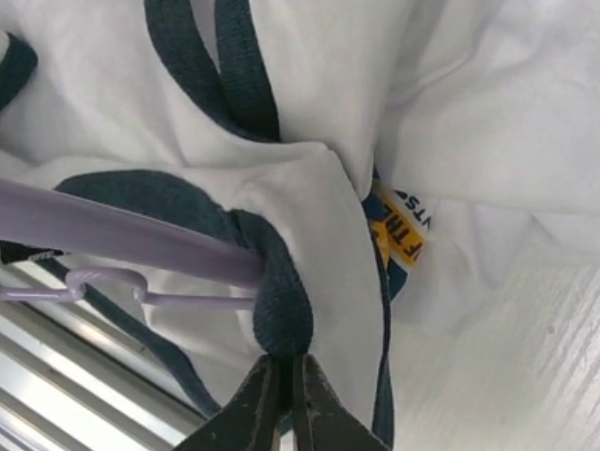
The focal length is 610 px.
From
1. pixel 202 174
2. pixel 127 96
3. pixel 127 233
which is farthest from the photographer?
pixel 127 96

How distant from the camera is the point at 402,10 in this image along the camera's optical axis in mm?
176

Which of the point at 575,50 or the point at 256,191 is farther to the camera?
the point at 575,50

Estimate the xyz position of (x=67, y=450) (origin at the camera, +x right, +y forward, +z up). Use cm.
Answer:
(-12.9, 32.5, -12.4)

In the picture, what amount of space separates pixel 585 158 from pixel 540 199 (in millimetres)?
19

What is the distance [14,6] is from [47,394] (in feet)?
0.64

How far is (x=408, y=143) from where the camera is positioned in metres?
0.20

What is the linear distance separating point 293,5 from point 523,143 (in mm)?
83

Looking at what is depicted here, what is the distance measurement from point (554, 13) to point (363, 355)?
12.4 centimetres

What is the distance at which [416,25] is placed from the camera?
7.39 inches

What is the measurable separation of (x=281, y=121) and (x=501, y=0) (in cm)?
8.2

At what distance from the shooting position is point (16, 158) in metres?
0.26

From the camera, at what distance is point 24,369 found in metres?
0.33

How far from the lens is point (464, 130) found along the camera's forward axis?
7.76 inches

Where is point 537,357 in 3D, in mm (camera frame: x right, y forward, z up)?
(100, 251, -56)

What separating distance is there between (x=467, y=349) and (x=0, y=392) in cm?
25.8

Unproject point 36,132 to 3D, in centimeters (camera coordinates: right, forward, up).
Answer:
(-11.2, 26.2, 3.9)

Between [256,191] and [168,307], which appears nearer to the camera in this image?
[256,191]

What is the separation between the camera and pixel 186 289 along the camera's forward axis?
0.19 m

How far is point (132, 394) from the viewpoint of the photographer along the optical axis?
0.31 m

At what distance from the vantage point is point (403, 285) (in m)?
0.23

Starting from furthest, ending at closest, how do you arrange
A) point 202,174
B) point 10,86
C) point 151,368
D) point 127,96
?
point 151,368 > point 10,86 > point 127,96 > point 202,174

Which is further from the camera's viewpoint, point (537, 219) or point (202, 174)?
point (537, 219)
